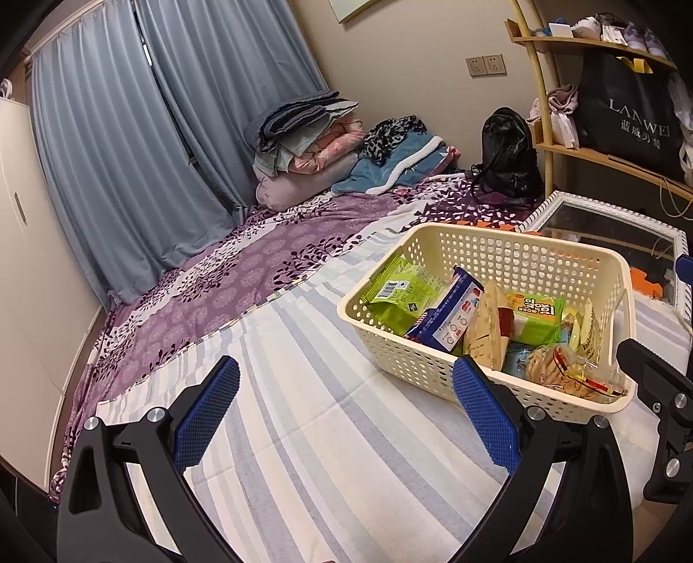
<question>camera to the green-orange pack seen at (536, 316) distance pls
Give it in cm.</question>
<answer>19.3 cm.</answer>
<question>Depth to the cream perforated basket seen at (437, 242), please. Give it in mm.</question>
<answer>355 mm.</answer>
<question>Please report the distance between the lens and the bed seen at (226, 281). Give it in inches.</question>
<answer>36.4 in.</answer>
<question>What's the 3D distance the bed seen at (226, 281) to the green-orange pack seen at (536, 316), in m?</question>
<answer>0.952 m.</answer>
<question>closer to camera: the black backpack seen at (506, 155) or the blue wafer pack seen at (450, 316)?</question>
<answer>The blue wafer pack.</answer>
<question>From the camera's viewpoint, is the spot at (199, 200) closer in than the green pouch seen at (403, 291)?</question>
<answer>No.</answer>
